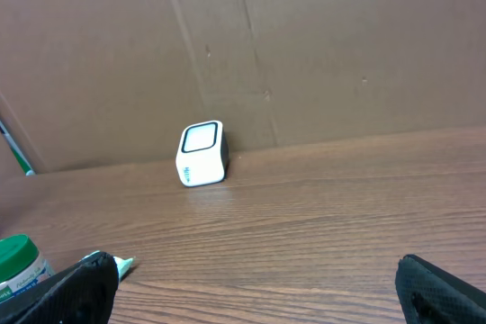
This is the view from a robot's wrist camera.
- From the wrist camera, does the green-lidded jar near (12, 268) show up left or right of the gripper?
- left
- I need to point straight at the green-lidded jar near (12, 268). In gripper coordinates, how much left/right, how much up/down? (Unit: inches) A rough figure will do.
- 11in to the left, 7in down
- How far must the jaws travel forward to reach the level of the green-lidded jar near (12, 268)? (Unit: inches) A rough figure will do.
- 7in
